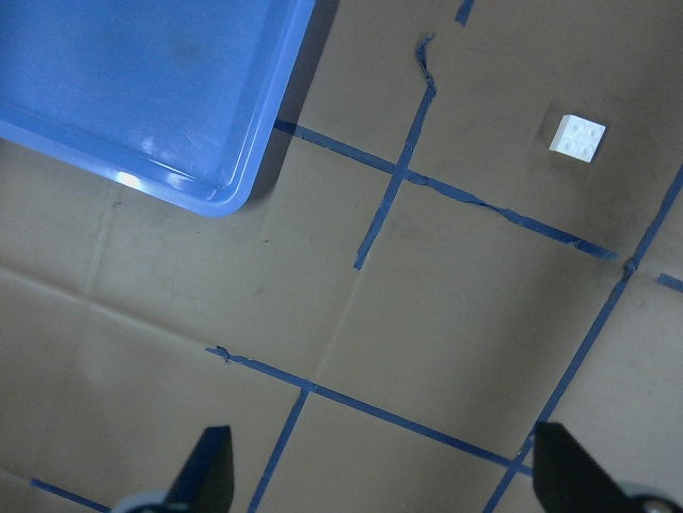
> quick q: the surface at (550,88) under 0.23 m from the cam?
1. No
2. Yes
1.
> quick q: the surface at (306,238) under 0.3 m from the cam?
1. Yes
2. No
2.
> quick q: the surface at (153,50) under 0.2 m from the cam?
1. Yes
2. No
2.
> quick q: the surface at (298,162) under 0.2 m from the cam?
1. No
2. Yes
1.
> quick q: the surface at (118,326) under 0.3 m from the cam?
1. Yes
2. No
2.
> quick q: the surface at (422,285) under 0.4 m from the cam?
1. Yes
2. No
2.
